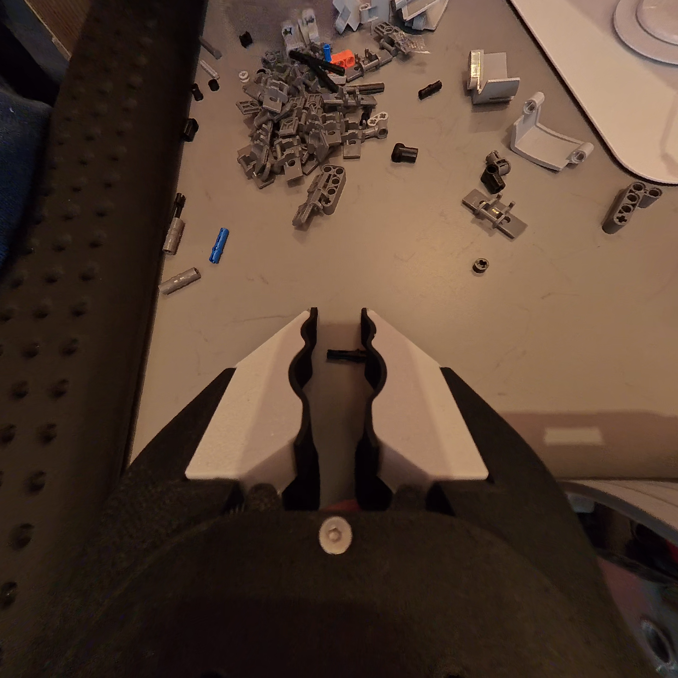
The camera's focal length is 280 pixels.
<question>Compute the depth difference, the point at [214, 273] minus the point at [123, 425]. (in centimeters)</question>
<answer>2.9cm.</answer>
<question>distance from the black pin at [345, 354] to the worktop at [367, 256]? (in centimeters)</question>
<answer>6.2cm.</answer>
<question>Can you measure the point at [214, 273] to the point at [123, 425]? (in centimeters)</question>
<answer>9.8cm.</answer>
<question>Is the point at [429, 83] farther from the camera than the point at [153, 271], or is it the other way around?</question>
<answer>The point at [429, 83].</answer>
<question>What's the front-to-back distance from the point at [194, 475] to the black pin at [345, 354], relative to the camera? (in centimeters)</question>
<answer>9.0cm.</answer>
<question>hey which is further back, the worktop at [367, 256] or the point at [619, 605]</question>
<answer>The worktop at [367, 256].</answer>
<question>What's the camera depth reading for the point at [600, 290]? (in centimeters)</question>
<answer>15.0cm.</answer>
